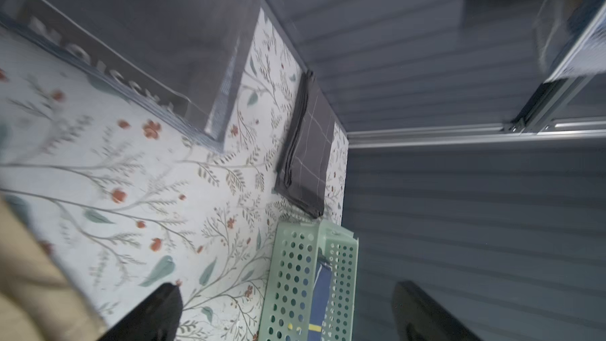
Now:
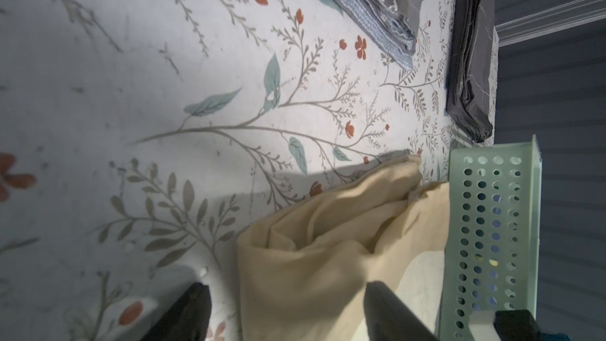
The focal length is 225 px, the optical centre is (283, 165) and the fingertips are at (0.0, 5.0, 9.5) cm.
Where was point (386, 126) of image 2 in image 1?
[181, 196]
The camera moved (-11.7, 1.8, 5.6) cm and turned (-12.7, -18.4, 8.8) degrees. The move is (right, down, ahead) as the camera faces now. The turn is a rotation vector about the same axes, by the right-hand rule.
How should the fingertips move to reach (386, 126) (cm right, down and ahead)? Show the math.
In image 1: (181, 196)
Lens distortion: small
Corrected for the turn = (181, 196) rotated by (12.7, 18.4, -8.8) degrees = (262, 154)
Parallax in x = 262 - 386 = -124 px
Pixels from centre = 262 - 283 = -21 px
Depth = (focal length * move right - pixels from centre * move ahead) / parallax = (225 * (-11.7) - (-21) * 5.6) / (-124) = (-2632.5 - (-117.6)) / (-124) = -2514.9 / (-124) = 20.3 cm
Right of the camera ≈ 9.2 cm
Down from the camera ≈ -3.3 cm
From the fingertips = (right, down, depth) - fingertips = (9.2, -3.3, 20.3) - (0.0, 5.0, 9.5) = (9.2, -8.3, 10.8) cm
Would closing now pinch that exact spot? no
